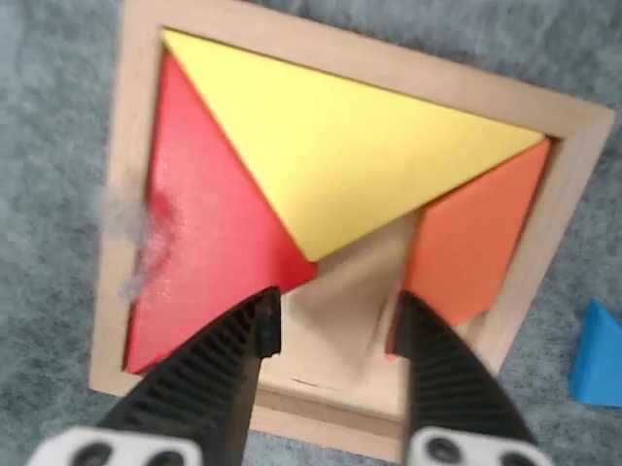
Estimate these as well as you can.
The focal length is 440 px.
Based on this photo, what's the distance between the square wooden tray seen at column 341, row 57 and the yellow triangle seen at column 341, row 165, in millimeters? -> 26 millimetres
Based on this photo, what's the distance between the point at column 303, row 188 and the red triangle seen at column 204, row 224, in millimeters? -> 29 millimetres
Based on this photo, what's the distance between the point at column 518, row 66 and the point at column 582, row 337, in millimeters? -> 83 millimetres
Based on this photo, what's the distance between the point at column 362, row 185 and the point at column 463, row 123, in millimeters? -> 29 millimetres
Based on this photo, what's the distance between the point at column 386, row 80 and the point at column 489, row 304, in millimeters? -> 68 millimetres
